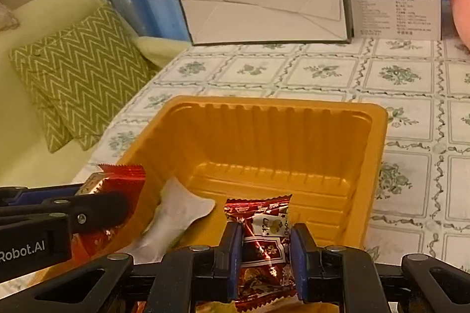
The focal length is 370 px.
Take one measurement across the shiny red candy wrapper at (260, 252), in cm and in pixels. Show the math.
Actual span ≈ 4.2 cm
Edges: (257, 199), (264, 304)
Span in the image = √((264 − 257)² + (304 − 199)²) = 105 px
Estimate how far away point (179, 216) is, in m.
0.31
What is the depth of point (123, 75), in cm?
114.7
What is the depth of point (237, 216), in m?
0.15
